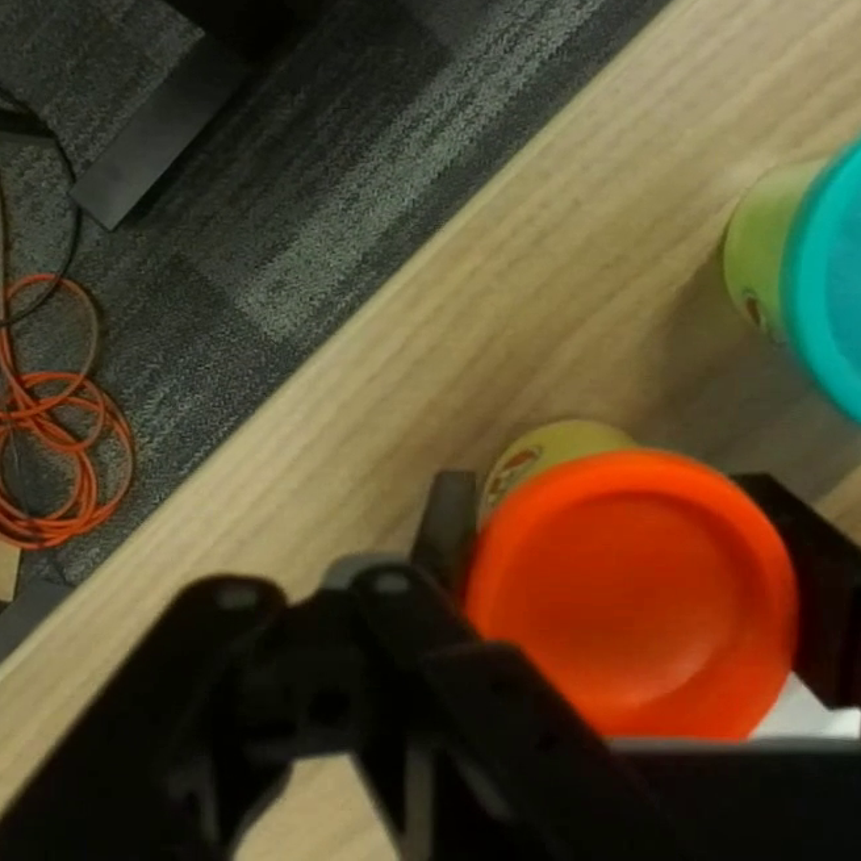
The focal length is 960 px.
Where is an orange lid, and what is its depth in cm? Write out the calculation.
Pixel: (634, 596)
Endpoints: (479, 525), (793, 658)
Span in pixels = √((793 − 479)² + (658 − 525)²) = 341 px
Actual span ≈ 5.2 cm
Distance = focal length × actual span ÷ span in pixels = 960 × 5.2 ÷ 341 = 14.6 cm
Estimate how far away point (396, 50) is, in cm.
119.9
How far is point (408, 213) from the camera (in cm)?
124.1
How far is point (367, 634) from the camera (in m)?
0.115
